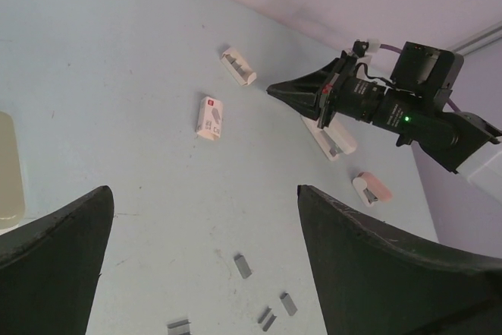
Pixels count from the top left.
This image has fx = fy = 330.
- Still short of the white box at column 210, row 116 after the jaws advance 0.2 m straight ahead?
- Yes.
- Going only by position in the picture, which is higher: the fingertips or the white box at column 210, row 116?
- The white box at column 210, row 116.
